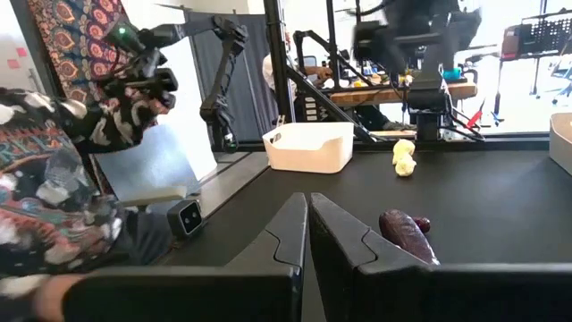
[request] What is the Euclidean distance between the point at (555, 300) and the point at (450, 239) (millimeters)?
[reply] ~379 mm.
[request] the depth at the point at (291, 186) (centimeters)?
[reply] ~60 cm.
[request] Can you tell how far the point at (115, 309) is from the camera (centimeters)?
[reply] ~3 cm.
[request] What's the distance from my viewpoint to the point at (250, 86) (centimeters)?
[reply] ~277 cm.
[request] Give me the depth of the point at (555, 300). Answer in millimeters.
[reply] ~36 mm.
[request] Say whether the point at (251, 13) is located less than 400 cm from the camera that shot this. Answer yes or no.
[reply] Yes.
